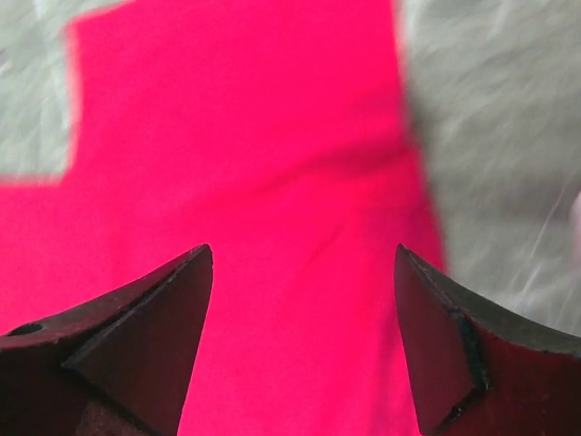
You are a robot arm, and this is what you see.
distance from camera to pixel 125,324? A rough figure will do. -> That's 9 cm.
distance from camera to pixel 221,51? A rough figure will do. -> That's 22 cm.
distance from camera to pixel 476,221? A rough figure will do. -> That's 21 cm.
